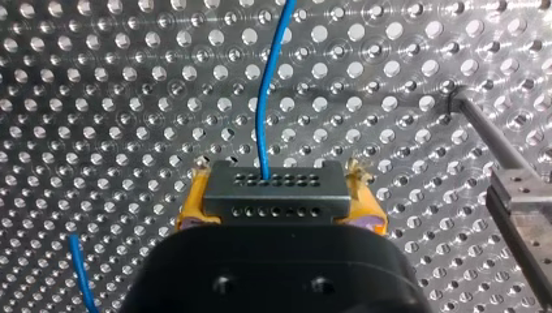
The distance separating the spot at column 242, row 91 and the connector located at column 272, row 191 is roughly 13 cm.
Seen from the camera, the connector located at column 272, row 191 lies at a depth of 12 cm.
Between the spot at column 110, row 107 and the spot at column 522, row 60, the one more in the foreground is the spot at column 522, row 60.
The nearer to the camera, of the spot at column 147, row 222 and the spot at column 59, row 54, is the spot at column 59, row 54.
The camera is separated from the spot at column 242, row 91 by 24 cm.
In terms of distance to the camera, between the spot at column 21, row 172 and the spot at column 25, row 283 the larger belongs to the spot at column 25, row 283.
